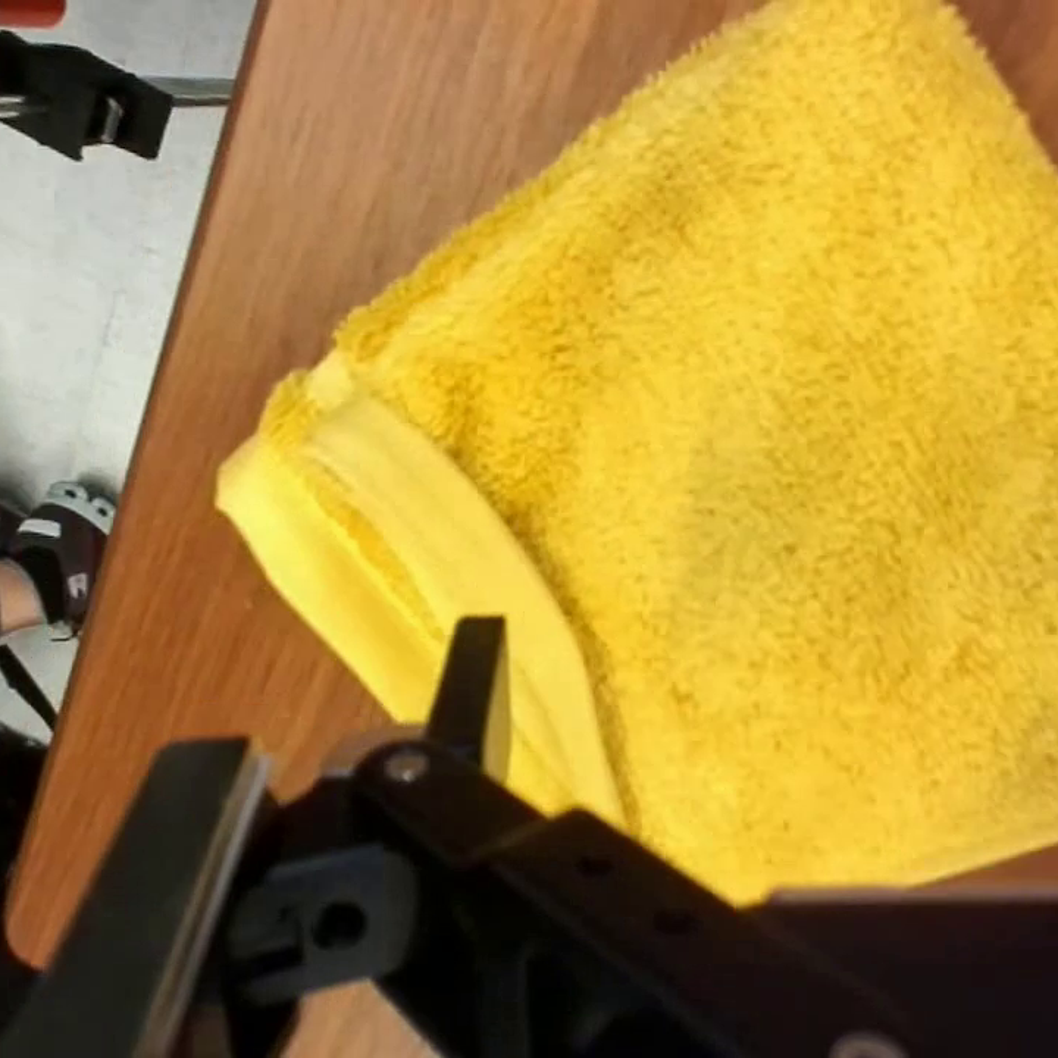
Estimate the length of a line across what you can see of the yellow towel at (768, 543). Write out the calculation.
Real span ≈ 17.7 cm
Endpoints: (536, 176), (974, 869)
Apparent span = sqrt((974 - 536)^2 + (869 - 176)^2) = 820 px
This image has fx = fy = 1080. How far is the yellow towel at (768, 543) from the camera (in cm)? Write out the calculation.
Distance = focal length * real span / apparent span = 1080 * 17.7 / 820 = 23.3 cm
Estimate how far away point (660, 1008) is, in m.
0.076
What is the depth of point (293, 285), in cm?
23.9
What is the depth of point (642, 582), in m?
0.233
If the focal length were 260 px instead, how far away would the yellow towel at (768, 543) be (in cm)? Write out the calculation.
Distance = focal length * real span / apparent span = 260 * 17.7 / 820 = 5.6 cm
